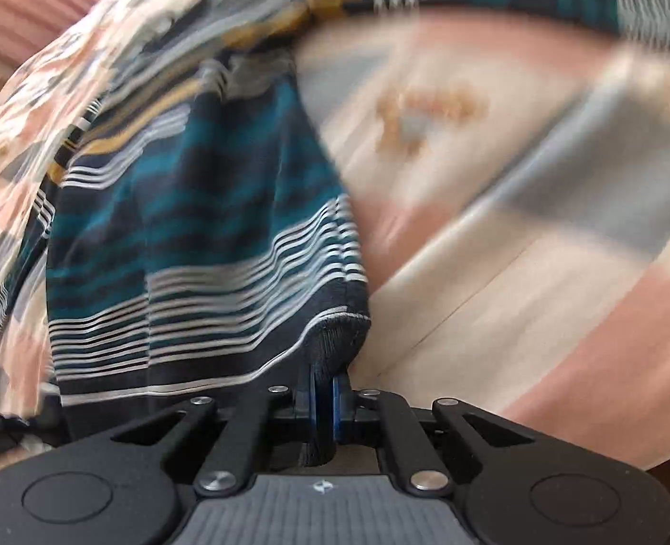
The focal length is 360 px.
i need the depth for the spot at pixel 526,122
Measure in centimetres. 16.2cm.
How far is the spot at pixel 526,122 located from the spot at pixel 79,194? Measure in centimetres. 36.9cm.
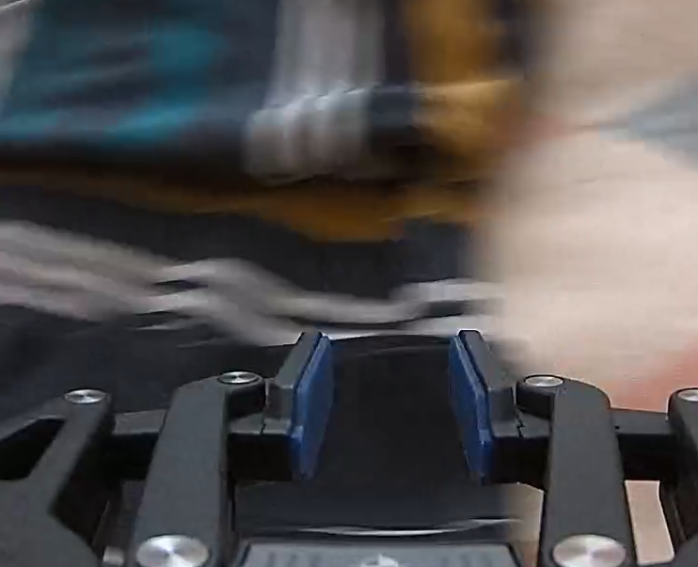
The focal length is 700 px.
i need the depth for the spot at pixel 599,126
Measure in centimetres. 28.9cm.
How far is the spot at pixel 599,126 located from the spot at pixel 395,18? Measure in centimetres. 11.1cm.
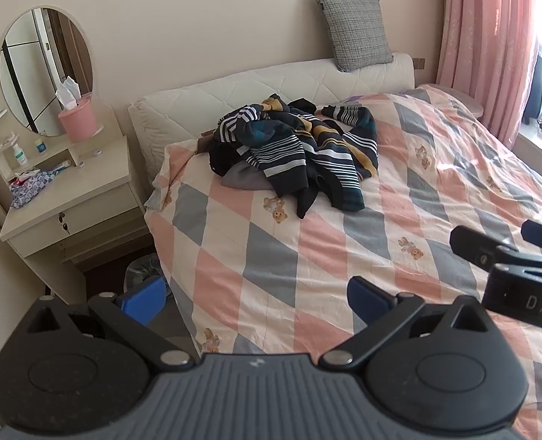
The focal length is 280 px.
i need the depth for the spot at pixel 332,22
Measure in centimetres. 95.5cm.
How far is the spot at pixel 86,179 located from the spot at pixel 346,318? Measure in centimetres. 89.0cm.
